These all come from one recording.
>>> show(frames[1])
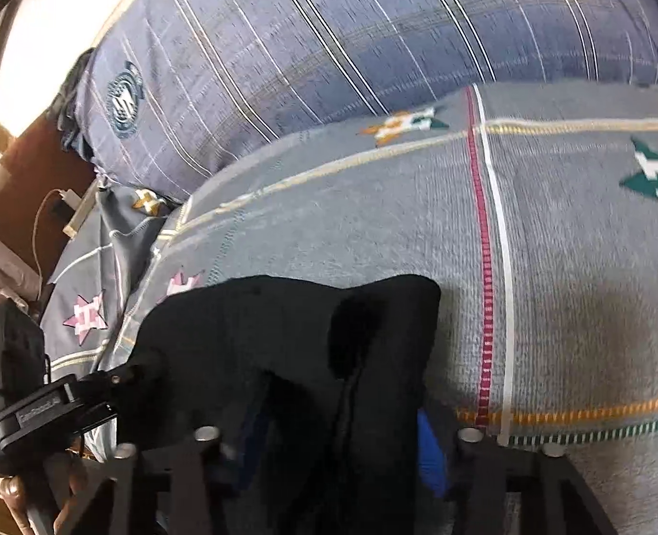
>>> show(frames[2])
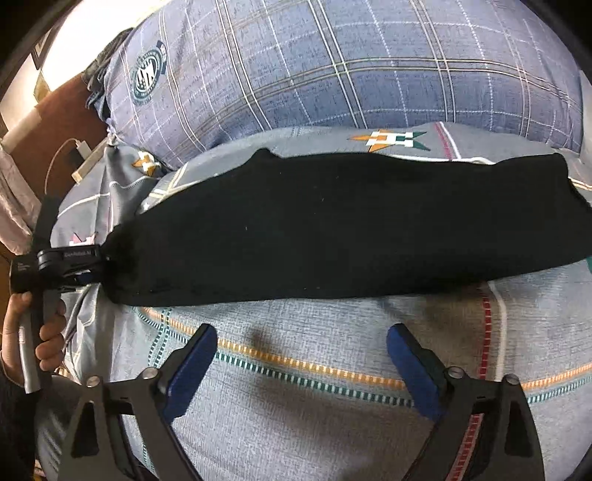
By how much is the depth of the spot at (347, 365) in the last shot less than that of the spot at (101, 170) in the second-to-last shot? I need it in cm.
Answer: 44.1
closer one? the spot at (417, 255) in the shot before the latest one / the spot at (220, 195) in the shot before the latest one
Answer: spot at (417, 255) in the shot before the latest one
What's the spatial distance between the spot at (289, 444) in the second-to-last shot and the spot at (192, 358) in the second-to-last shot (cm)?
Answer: 8.9
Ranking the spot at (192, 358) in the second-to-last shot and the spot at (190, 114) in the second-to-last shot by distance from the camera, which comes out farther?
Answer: spot at (190, 114) in the second-to-last shot
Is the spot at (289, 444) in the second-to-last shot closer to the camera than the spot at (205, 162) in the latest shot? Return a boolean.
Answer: True
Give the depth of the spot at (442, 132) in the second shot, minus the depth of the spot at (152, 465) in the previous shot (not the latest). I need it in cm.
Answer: 17.5
